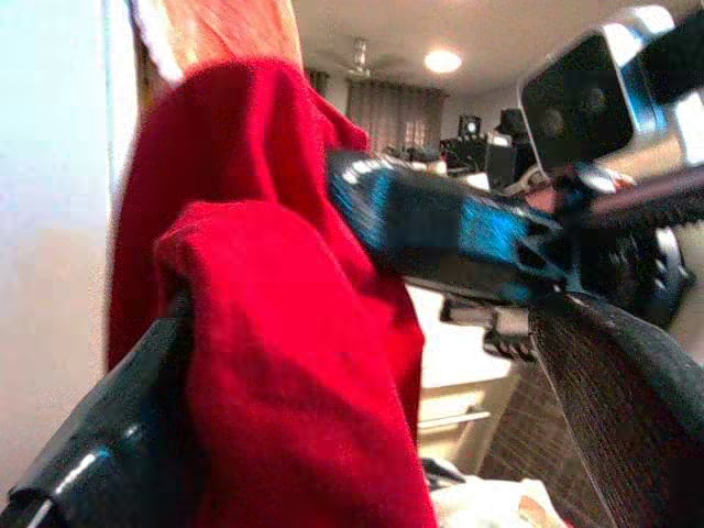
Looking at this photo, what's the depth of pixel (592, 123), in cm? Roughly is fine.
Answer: 13 centimeters
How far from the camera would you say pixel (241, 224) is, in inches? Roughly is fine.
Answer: 3 inches
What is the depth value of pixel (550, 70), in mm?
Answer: 131 millimeters
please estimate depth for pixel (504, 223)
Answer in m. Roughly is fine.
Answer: 0.10 meters
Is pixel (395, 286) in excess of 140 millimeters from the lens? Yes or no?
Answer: no
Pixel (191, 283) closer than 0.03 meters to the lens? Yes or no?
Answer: no
